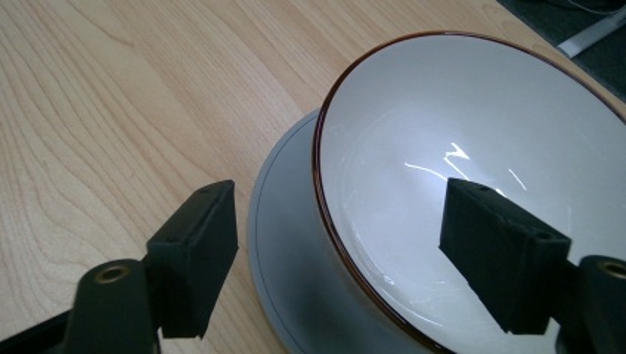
need distance the grey plate at (296, 244) to the white bowl at (456, 148)
Roughly is fine.
Answer: About 87 millimetres.
Camera distance of the point at (538, 134)? Roughly is fine.
Answer: About 134 millimetres.
Checking: how far is the white bowl at (456, 148) from my camera right now? Roughly is fine.
Answer: About 150 millimetres.
